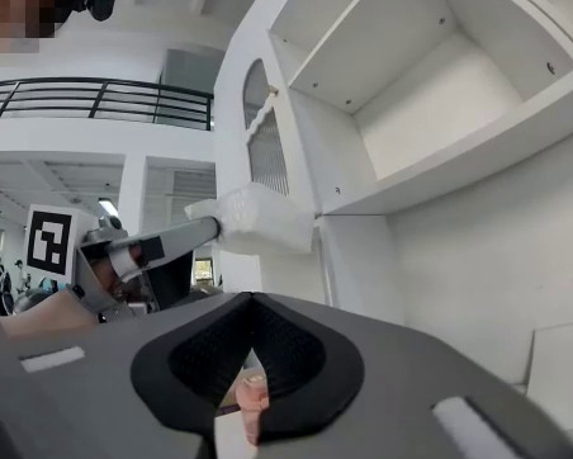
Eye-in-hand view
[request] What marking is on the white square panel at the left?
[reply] A black and white blocky square code
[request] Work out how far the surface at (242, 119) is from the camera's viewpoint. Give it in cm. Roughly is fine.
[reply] 59
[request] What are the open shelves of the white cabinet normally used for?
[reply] They are used for storing or displaying things.
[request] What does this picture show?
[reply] A close, tilted view from a gripper camera shows a white cabinet with open shelves and an arched door, with another gripper holding something whitish and a railed upper level behind.
